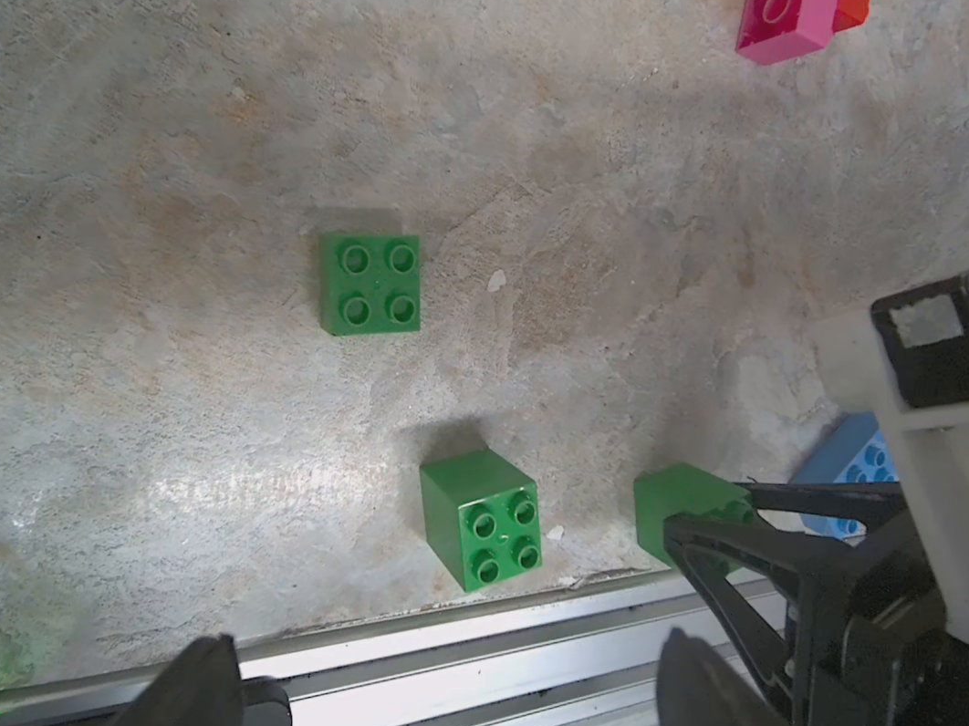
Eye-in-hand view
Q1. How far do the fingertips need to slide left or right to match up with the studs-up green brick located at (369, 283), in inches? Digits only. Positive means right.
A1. -1.1

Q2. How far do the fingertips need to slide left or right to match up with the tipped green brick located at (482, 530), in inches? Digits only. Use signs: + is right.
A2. 0.5

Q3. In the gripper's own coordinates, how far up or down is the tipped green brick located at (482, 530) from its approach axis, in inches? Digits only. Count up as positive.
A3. -2.8

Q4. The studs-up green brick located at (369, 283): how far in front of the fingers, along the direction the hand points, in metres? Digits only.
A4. 0.126

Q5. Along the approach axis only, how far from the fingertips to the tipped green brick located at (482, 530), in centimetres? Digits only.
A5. 9.6

